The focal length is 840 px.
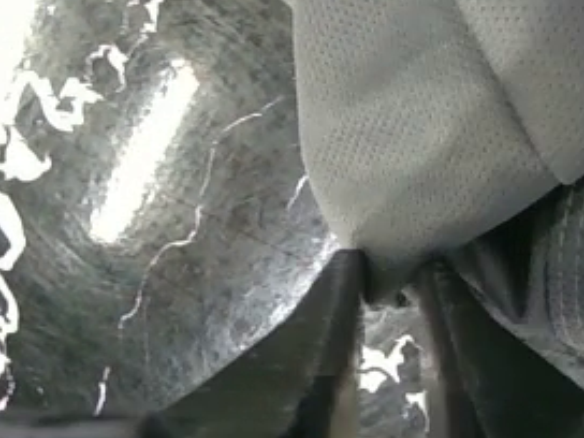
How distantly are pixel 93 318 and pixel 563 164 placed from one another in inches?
7.38

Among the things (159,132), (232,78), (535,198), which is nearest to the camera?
(535,198)

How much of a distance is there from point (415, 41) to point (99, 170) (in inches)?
5.11

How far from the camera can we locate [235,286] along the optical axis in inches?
9.13

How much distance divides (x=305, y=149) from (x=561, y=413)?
0.084 metres

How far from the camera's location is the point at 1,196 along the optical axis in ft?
0.892

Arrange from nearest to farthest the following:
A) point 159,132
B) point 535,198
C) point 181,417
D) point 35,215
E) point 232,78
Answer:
point 181,417, point 535,198, point 232,78, point 159,132, point 35,215

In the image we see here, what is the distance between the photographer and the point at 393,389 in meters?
0.218

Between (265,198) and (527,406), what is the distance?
134 mm

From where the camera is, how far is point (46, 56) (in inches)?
8.96

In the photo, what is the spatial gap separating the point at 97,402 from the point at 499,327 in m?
0.224

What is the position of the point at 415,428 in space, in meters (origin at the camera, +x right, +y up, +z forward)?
(0.033, -0.054, 0.221)

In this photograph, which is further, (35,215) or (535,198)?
(35,215)

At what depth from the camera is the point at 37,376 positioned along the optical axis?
1.043 ft

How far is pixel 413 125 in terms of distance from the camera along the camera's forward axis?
5.34 inches

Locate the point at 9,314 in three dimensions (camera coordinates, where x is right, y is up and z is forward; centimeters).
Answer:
(-9.6, -3.2, 30.7)

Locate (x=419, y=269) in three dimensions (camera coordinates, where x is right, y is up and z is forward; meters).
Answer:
(0.021, -0.008, 0.136)

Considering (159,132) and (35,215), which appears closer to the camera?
(159,132)

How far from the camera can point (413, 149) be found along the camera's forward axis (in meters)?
0.136

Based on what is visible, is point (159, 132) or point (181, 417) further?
point (159, 132)

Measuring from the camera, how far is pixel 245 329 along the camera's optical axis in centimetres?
23.9

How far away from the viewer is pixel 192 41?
7.73 inches

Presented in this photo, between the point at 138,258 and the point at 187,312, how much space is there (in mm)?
21
